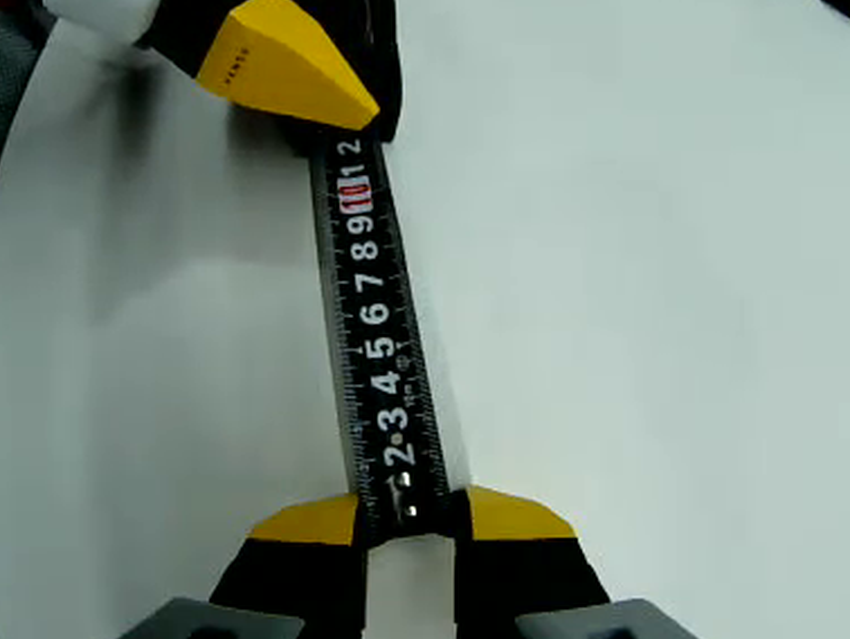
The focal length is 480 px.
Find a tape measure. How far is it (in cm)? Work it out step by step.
Position in the image: (378, 367)
Opposite edges: (331, 344), (418, 330)
Apparent size = sqrt((418 - 331)^2 + (344 - 330)^2) = 88 px
True size: about 2.3 cm
Distance = focal length * true size / apparent size = 480 * 2.3 / 88 = 12.5 cm
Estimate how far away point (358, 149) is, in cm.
15.1
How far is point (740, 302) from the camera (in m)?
0.15
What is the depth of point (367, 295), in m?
0.13
